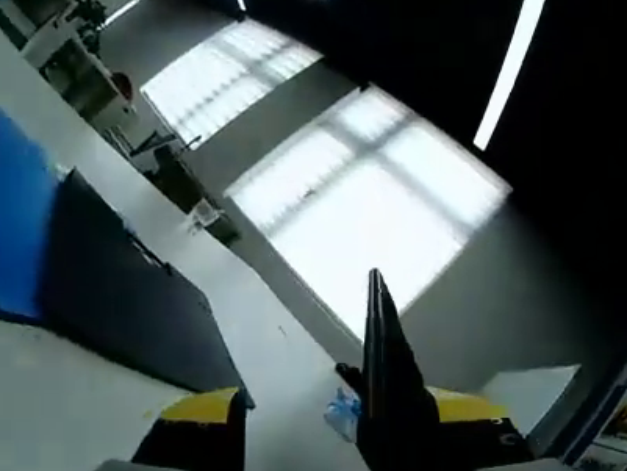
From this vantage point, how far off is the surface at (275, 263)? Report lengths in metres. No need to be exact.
2.6
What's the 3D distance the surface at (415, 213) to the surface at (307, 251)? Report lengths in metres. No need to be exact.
0.9
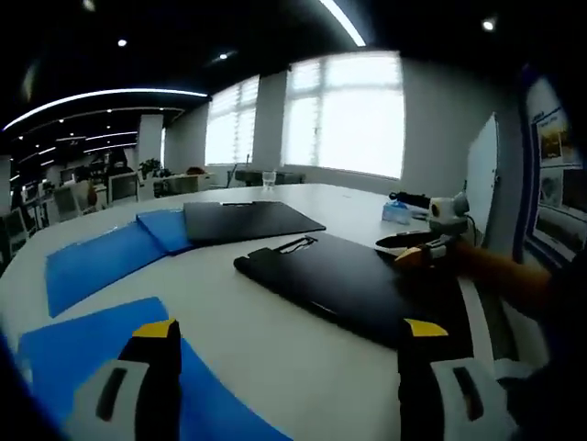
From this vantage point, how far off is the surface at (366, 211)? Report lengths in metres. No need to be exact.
0.8
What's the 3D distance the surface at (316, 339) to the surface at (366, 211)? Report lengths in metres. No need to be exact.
0.7
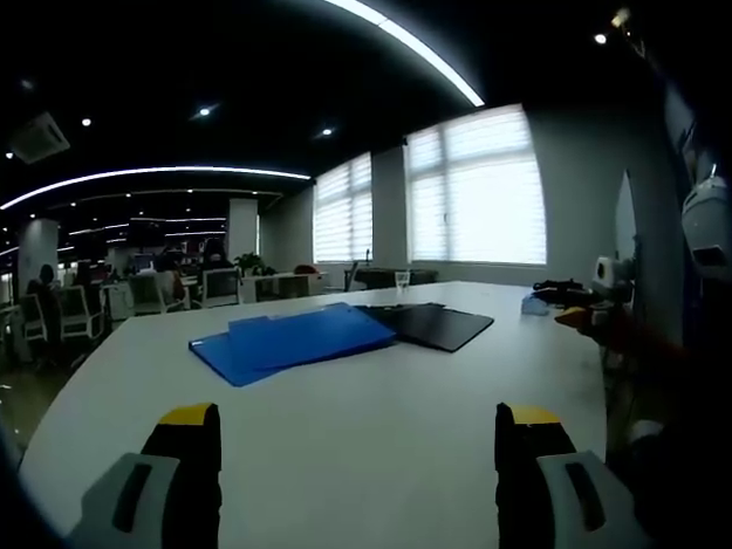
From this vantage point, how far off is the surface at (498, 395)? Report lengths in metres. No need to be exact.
0.3
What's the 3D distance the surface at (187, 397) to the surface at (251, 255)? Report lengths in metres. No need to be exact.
4.2
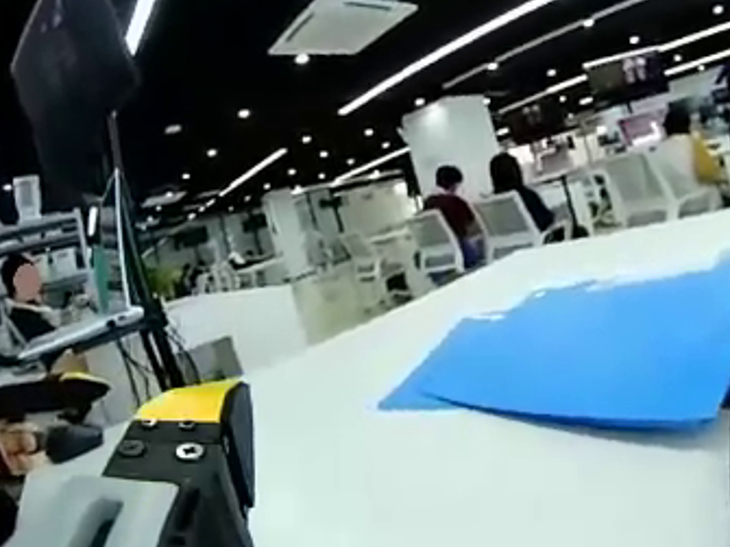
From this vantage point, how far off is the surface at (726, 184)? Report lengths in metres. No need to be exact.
2.2
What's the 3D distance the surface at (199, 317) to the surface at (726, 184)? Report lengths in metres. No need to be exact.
3.2
